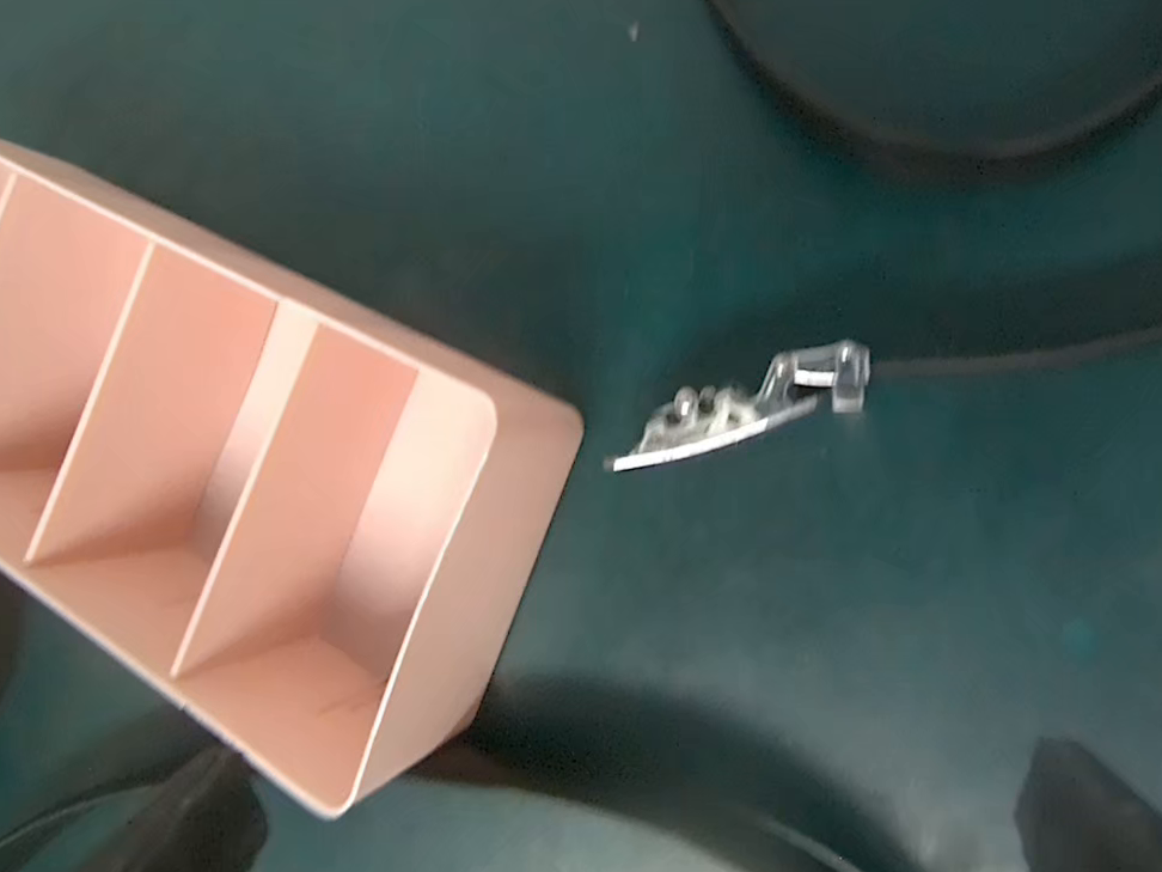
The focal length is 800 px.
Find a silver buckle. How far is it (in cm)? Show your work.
Pixel: (711, 419)
Endpoints: (643, 431), (870, 368)
Apparent span = sqrt((870 - 643)^2 + (431 - 368)^2) = 236 px
Real span ≈ 6.9 cm
Distance = focal length * real span / apparent span = 800 * 6.9 / 236 = 23.4 cm
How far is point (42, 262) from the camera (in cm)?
32.5
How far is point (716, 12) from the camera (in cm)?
28.0
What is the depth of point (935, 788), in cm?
24.5
